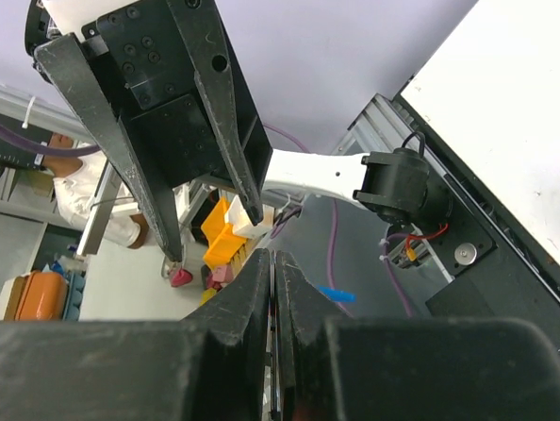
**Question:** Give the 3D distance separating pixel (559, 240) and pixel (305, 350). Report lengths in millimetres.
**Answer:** 471

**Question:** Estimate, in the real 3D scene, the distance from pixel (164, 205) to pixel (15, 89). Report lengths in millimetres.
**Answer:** 541

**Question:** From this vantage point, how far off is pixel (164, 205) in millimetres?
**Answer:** 187

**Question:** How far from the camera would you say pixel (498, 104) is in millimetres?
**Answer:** 506

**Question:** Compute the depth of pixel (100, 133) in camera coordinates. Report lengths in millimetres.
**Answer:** 180

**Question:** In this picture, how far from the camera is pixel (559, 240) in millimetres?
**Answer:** 403

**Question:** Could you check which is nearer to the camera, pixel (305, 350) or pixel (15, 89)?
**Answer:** pixel (305, 350)

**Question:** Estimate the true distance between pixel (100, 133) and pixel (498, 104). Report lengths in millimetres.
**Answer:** 519

